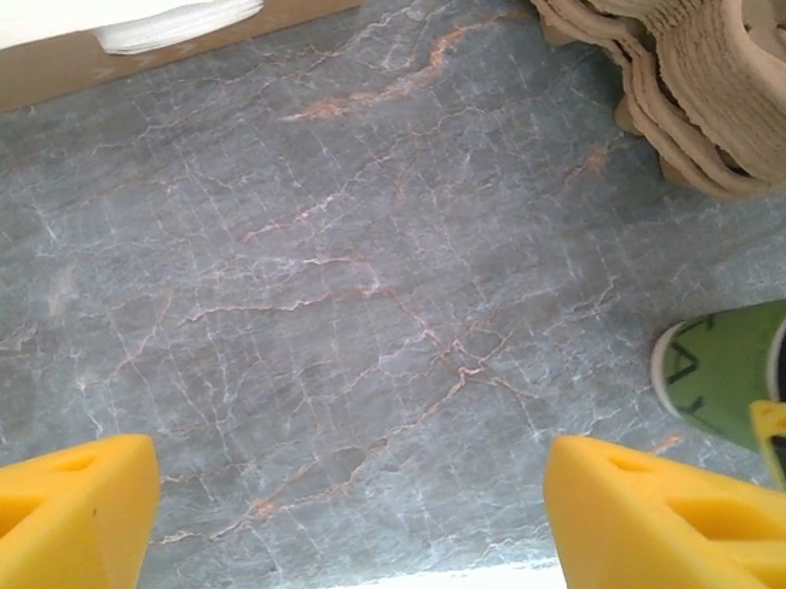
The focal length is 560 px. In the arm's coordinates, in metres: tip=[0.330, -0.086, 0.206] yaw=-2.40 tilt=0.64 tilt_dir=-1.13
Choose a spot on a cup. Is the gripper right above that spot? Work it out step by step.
Cup: at (735, 374)
Spot straight below the gripper: (271, 383)
Gap right in the image ≈ 0.197 m
Gap up in the image ≈ 0.004 m
Image right, in the arm's axes = (cos(yaw), sin(yaw)) = (cos(-2.40), sin(-2.40)) = (-0.737, -0.675)
Image up, in the arm's axes = (-sin(yaw), cos(yaw)) = (0.675, -0.737)
Move = gap right * image right + gap up * image up = 0.197 * (-0.737, -0.675) + 0.004 * (0.675, -0.737) = (-0.142, -0.136) m
New position = tip + move = (0.330, -0.086) + (-0.142, -0.136) = (0.188, -0.222) m
Length of the move = sqrt((-0.142)^2 + (-0.136)^2) = 0.197 m
Lined up (within 0.02 m)? 0.197 >= 0.02, so no
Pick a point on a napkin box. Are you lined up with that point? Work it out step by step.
Napkin box: at (180, 26)
Spot straight below the gripper: (271, 383)
Gap right in the image ≈ -0.046 m
Gap up in the image ≈ 0.169 m
Image right, in the arm's axes = (cos(yaw), sin(yaw)) = (cos(-2.40), sin(-2.40)) = (-0.737, -0.675)
Image up, in the arm's axes = (-sin(yaw), cos(yaw)) = (0.675, -0.737)
Move = gap right * image right + gap up * image up = -0.046 * (-0.737, -0.675) + 0.169 * (0.675, -0.737) = (0.148, -0.094) m
New position = tip + move = (0.330, -0.086) + (0.148, -0.094) = (0.478, -0.180) m
Length of the move = sqrt(0.148^2 + (-0.094)^2) = 0.175 m
Lined up (within 0.02 m)? 0.175 >= 0.02, so no
